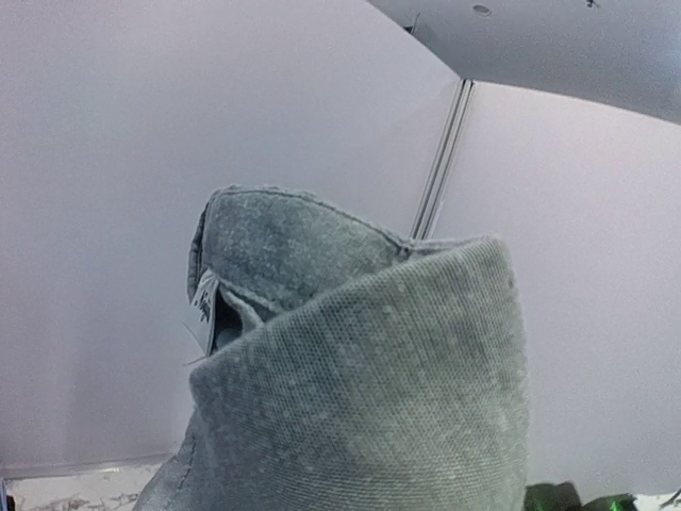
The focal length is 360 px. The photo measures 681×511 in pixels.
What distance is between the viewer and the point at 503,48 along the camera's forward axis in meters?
2.102

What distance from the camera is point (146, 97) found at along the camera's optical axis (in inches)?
15.06

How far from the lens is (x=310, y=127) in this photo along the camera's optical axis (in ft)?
1.860

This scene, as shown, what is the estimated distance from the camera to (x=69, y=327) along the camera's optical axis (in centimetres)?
41.6

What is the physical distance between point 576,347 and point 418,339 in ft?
2.272

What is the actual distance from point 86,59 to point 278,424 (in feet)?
1.574

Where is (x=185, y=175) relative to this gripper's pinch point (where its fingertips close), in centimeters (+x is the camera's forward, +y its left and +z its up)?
(37.2, 23.0, 17.7)

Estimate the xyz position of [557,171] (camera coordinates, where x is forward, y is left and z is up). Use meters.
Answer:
(0.634, -0.430, 0.186)

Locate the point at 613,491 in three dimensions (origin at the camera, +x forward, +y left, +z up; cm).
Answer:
(46.9, -52.1, -44.7)

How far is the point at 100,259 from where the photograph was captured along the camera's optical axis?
16.60 inches

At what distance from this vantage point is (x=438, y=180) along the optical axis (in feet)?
2.704

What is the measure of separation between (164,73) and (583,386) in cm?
86.8

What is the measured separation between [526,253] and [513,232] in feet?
0.177

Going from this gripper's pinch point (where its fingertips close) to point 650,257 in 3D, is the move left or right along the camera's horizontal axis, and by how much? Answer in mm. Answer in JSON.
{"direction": "right", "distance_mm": 551}

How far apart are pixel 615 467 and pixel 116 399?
93.2cm

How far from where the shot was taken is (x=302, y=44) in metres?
0.492

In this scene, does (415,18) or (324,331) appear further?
(415,18)

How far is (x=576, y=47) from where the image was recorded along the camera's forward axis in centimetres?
172.3

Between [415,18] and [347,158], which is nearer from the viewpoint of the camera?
[347,158]

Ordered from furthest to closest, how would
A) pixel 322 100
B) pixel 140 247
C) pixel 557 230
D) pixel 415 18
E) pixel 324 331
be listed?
pixel 415 18 → pixel 557 230 → pixel 322 100 → pixel 140 247 → pixel 324 331

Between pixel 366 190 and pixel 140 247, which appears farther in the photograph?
pixel 366 190

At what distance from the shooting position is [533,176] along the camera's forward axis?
0.672 meters

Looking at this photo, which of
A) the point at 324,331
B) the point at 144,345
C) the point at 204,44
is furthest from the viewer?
the point at 144,345

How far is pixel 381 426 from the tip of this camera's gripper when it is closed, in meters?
0.041

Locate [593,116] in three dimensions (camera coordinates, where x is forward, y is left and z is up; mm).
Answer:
(575, -504, 299)

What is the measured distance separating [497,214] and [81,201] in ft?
2.505

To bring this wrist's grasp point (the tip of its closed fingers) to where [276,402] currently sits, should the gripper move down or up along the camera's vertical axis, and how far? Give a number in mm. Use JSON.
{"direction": "up", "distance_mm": 27}
